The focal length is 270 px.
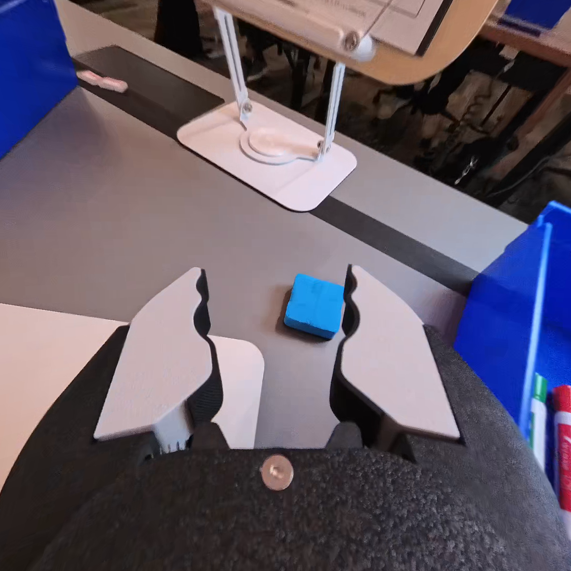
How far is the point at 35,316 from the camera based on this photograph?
0.213 m

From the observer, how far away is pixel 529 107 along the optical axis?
129.7 centimetres

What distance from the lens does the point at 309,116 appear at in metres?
1.859

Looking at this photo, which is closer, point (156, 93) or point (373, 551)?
point (373, 551)

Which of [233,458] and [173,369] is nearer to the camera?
[233,458]

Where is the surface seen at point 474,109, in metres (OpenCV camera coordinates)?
(0.807, -0.752, 1.167)

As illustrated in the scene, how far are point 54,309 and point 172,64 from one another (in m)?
0.487

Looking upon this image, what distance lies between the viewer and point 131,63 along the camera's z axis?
1.476ft

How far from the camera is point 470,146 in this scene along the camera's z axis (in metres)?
1.552

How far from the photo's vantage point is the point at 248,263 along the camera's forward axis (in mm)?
278

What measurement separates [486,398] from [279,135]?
409 mm

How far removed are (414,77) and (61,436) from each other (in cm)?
29.5

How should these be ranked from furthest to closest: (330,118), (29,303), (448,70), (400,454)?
(448,70) > (330,118) > (29,303) > (400,454)

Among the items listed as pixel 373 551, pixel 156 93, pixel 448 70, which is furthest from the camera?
pixel 448 70

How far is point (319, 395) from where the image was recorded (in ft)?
0.728

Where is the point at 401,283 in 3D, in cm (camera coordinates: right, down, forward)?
(12.7, -0.3, 29.9)

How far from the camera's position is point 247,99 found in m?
0.385

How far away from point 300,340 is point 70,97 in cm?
47.4

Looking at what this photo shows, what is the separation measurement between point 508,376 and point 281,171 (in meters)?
0.318

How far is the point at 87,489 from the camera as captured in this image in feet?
0.162

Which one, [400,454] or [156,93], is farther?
[156,93]

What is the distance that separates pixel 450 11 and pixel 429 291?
0.230 m

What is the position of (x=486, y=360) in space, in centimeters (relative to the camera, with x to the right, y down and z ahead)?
(14.1, 5.3, 19.3)
